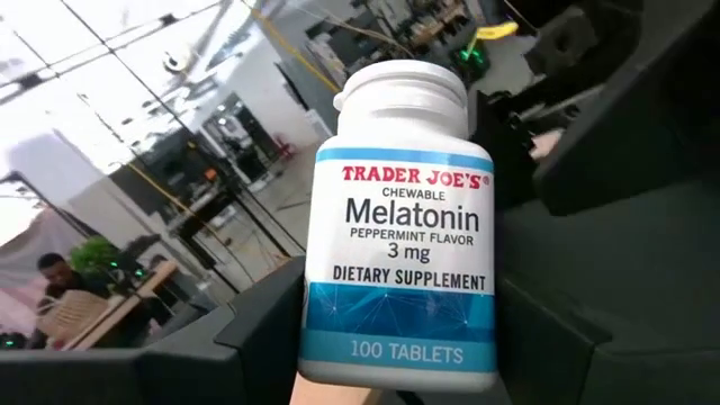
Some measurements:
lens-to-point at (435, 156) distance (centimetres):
9
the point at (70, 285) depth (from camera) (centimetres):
224
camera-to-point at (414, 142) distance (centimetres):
9
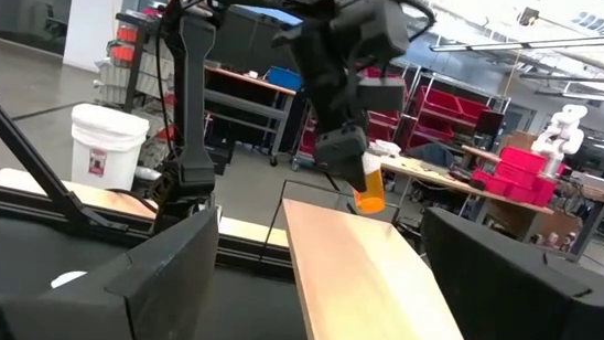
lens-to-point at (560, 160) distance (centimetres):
290
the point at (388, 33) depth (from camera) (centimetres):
35
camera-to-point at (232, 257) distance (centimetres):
61
